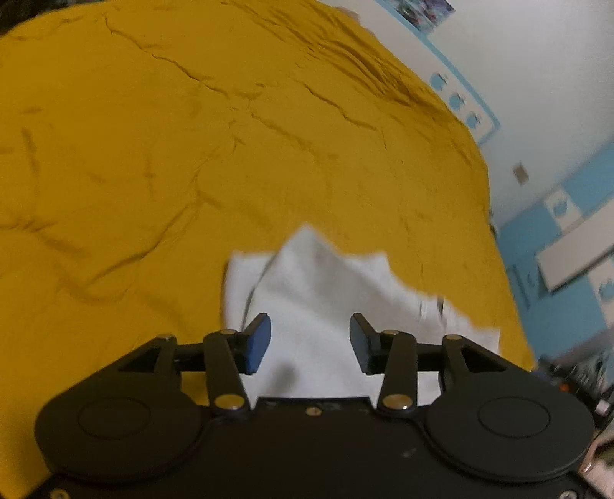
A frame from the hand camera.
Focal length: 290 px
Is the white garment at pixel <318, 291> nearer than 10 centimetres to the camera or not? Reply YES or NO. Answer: NO
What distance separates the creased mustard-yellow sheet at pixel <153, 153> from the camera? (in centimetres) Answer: 22.5 centimetres
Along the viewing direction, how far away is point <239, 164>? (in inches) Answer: 11.6 inches
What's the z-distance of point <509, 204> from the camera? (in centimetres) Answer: 176.3 centimetres
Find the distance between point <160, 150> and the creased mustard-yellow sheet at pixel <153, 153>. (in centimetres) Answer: 0.9 centimetres
